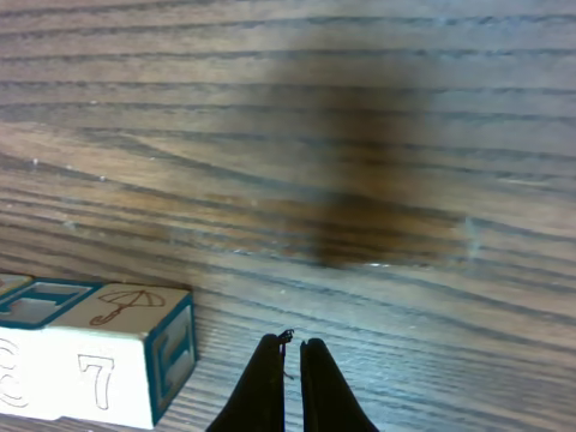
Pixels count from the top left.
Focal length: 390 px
> farther from camera: the surface at column 527, row 359 or the surface at column 237, row 402?
The surface at column 527, row 359, it's more distant.
> From this vantage point, how far off is the surface at column 129, row 59 in centimeters?
Its depth is about 11.5 cm.
> the depth at the surface at column 173, row 53 in centimeters?
11.1 cm, roughly.
> What's the as-the-crow-flies distance from the surface at column 173, row 53 to the surface at column 527, row 359 in centimeters?
Approximately 13.8 cm.
> camera to the surface at column 463, row 335 distance pls
(Unit: centimeters)
I'd estimate 11.6 cm.
